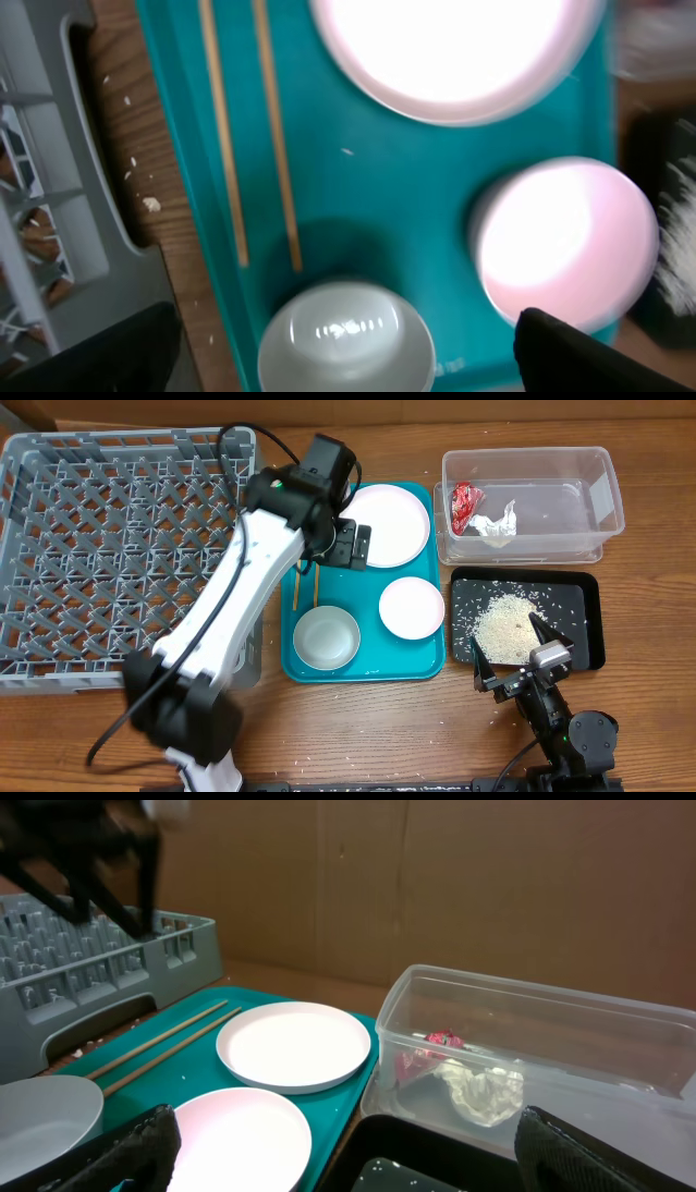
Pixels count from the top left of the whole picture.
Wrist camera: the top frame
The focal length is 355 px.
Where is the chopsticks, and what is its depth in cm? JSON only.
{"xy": [274, 130], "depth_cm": 24.8}
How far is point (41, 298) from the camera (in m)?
0.166
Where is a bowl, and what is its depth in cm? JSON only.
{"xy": [347, 343], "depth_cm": 28.3}
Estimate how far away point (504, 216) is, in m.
0.250
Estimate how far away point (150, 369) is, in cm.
8.3
